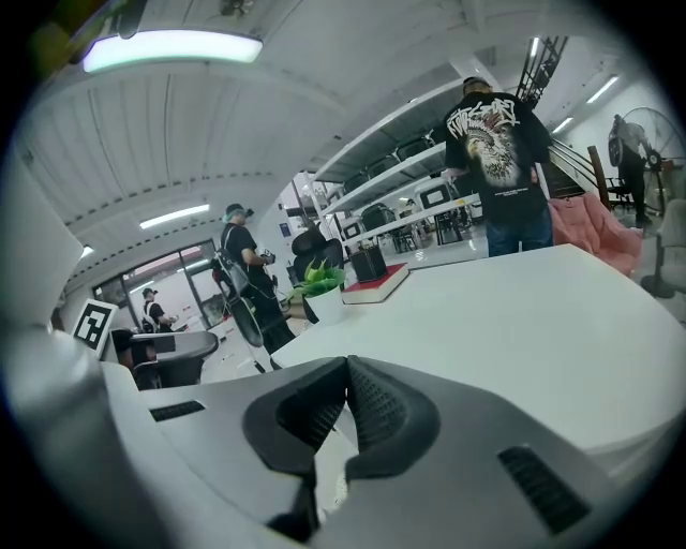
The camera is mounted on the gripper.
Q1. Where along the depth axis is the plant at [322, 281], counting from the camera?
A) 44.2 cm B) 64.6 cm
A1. A) 44.2 cm

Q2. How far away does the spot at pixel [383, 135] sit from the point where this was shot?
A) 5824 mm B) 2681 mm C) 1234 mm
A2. C) 1234 mm

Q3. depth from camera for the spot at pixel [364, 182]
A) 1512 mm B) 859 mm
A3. A) 1512 mm

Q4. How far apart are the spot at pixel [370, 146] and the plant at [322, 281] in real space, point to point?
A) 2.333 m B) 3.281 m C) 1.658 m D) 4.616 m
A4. C) 1.658 m

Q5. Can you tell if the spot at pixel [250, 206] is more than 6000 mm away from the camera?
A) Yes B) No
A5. B) No

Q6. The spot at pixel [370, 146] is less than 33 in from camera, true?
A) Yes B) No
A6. B) No

